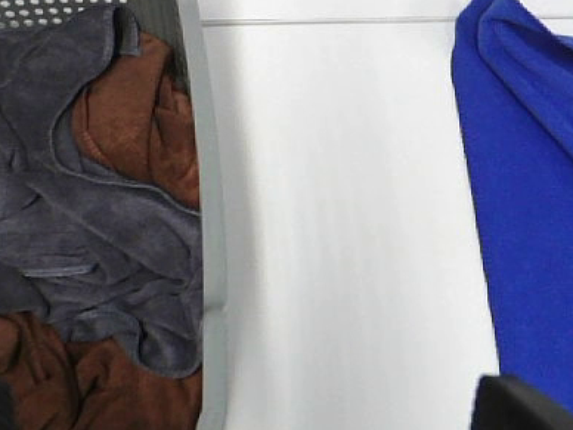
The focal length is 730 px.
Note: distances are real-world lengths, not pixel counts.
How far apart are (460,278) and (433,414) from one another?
9.5cm

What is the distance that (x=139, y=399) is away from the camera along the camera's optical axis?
1.398 feet

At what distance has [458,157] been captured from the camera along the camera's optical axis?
1.778 feet

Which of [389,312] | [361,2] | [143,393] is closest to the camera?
[143,393]

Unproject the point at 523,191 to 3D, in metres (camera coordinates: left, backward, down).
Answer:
(-0.167, -0.530, -0.016)

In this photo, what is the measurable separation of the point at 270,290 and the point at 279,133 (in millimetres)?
122

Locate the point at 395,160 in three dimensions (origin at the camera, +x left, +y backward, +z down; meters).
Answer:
(-0.079, -0.539, -0.040)

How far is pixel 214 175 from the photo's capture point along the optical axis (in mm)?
354

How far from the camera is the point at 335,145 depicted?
54.3 centimetres

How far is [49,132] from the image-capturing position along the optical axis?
471 mm

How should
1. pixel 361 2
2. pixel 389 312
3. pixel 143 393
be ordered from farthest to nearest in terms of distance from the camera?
pixel 361 2 > pixel 389 312 > pixel 143 393

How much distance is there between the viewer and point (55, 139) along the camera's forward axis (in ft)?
1.549

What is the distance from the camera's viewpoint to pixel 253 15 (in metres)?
0.586

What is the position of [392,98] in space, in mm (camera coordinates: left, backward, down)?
(-79, -560, -88)

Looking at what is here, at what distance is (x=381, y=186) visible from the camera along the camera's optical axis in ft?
1.739

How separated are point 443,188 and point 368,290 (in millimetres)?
96

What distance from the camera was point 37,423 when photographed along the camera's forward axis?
40.9 cm

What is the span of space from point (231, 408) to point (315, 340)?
2.79 inches

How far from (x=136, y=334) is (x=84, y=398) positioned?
48 mm

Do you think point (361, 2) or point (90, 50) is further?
point (361, 2)

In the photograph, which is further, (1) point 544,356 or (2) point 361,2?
(2) point 361,2

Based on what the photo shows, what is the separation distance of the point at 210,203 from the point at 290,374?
17.2cm

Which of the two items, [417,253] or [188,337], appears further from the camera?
[417,253]
